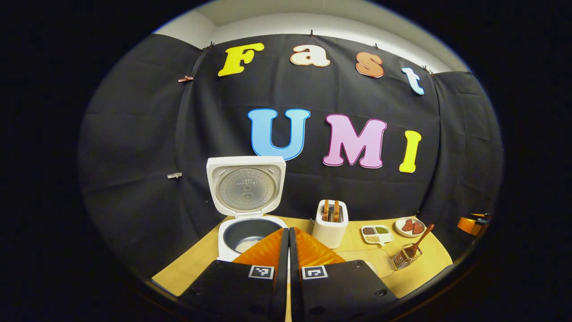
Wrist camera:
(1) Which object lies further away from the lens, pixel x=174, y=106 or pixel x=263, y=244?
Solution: As for pixel x=174, y=106 and pixel x=263, y=244, the farther away is pixel x=174, y=106.
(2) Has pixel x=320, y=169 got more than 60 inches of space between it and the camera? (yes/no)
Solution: no
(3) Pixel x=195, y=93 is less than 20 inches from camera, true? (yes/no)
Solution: no
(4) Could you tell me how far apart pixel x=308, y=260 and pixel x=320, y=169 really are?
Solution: The direct distance between pixel x=308, y=260 and pixel x=320, y=169 works out to 26.5 inches.
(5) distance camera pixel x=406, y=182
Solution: Looking through the camera, pixel x=406, y=182 is about 25.7 inches away.
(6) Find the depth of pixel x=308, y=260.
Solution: The estimated depth of pixel x=308, y=260 from the camera is 3.2 inches.
